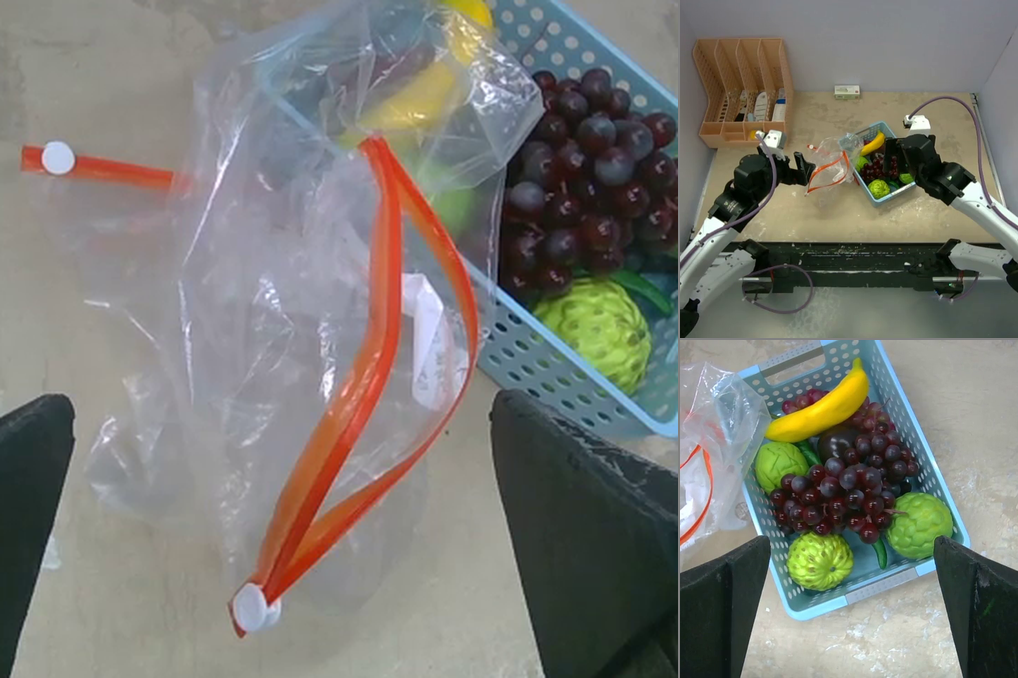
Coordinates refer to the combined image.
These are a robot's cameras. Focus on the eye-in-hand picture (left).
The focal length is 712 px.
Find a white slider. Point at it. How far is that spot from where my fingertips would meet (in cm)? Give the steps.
Where the fingertips would meet: pixel (279, 406), depth ≈ 14.8 cm
White slider: pixel (254, 609), depth ≈ 23.8 cm
Forward = object depth - fingertip depth = 23.8 - 14.8 = 9.0 cm
Right of the fingertips ≈ -1.4 cm
Down from the fingertips ≈ 8.4 cm
Total distance = √(forward² + right² + down²) = √(9.0² + (-1.4)² + 8.4²) = 12.4 cm
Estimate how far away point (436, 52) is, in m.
0.323
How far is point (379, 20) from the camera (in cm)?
32.4
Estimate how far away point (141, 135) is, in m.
0.433
